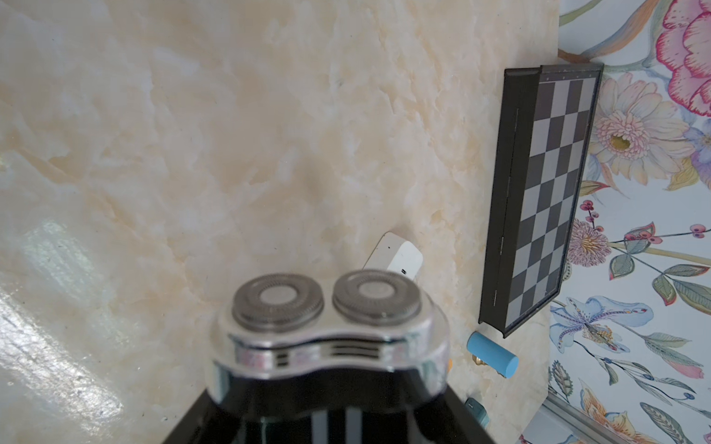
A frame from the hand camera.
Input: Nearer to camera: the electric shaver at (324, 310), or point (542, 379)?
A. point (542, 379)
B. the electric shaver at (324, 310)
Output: B
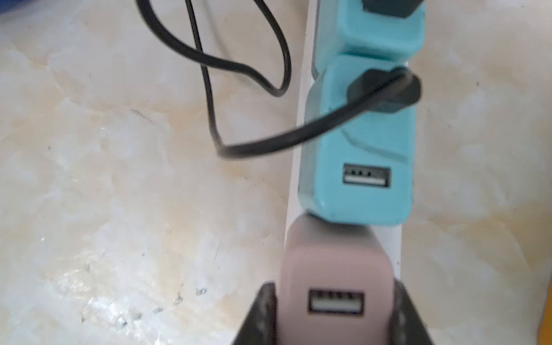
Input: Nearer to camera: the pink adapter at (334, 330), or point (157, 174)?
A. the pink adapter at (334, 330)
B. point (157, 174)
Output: A
